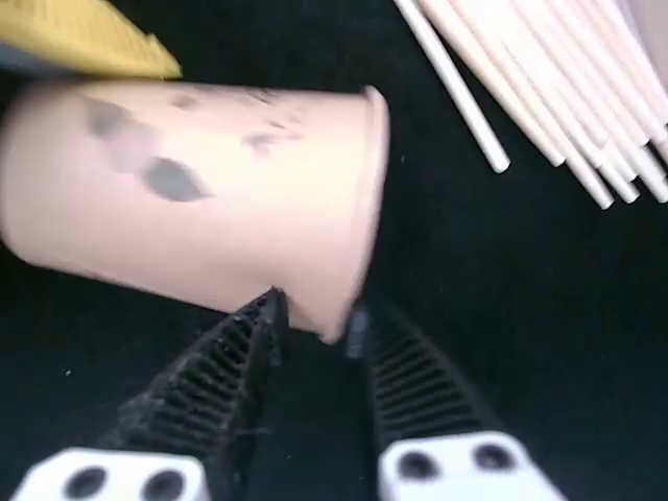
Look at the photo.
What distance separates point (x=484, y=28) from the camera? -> around 17.4 cm
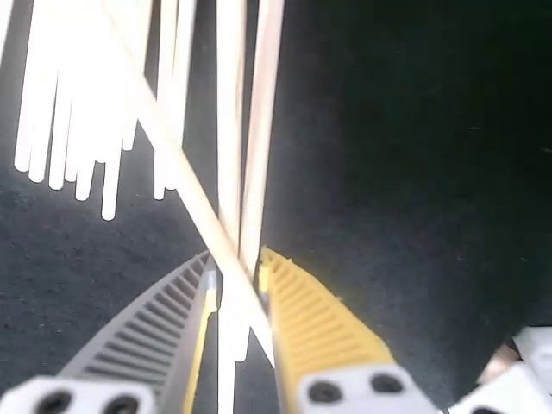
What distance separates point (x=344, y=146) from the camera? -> around 17.7 cm
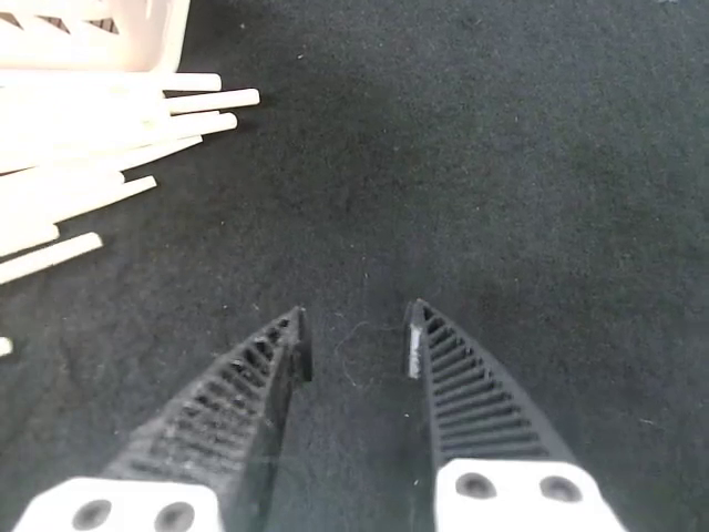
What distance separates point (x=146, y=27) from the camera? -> around 18.5 cm
